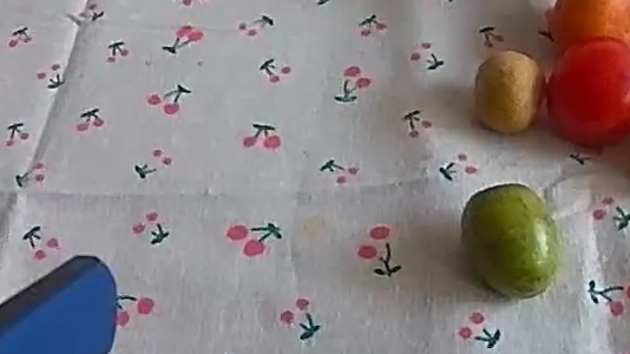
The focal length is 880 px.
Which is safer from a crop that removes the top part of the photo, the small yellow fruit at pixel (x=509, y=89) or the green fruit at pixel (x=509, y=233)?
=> the green fruit
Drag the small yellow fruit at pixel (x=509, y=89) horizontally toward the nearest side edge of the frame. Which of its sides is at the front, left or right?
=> right
